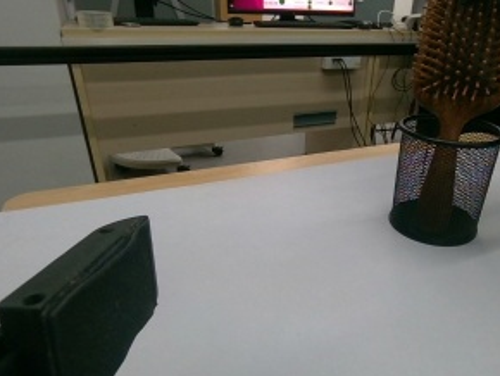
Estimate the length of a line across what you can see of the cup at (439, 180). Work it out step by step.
Real span: about 7.5 cm
Edge pixels: (397, 176), (488, 185)
Apparent span = sqrt((488 - 397)^2 + (185 - 176)^2) = 91 px
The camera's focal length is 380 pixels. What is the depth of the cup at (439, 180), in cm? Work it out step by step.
Distance = focal length * real span / apparent span = 380 * 7.5 / 91 = 31.3 cm
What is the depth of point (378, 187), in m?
0.447
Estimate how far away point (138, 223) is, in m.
0.086
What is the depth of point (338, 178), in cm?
46.5
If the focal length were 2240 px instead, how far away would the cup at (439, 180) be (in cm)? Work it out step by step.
Distance = focal length * real span / apparent span = 2240 * 7.5 / 91 = 184.6 cm
